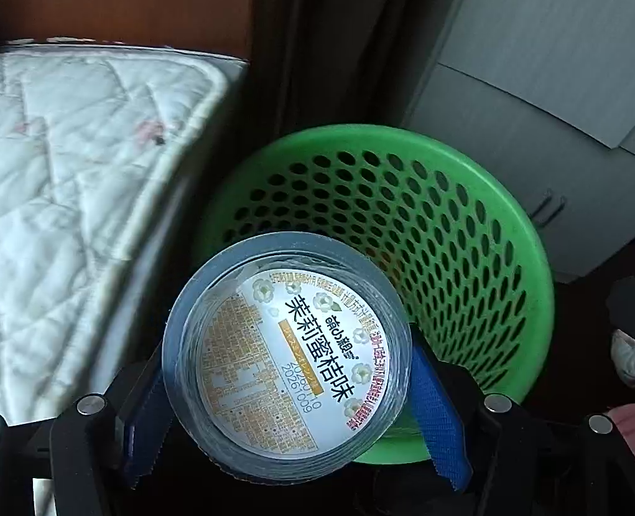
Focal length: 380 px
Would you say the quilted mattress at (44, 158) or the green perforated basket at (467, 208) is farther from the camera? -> green perforated basket
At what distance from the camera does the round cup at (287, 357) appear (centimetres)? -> 10.8
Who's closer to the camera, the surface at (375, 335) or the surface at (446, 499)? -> surface at (375, 335)
